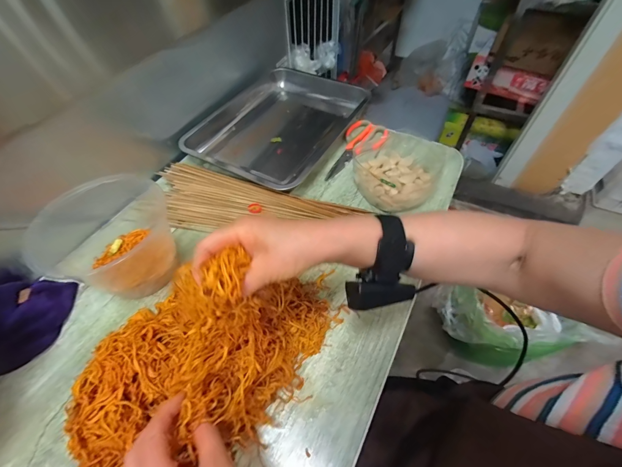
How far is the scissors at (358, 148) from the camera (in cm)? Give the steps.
Edges: (326, 174), (388, 135)
Physical size across the line of sight ≈ 15.9 cm
Size in the image = √((388 − 326)² + (174 − 135)²) = 73 px
Focal length ≈ 290 px
Distance = focal length × physical size ÷ size in the image = 290 × 15.9 ÷ 73 = 63.2 cm
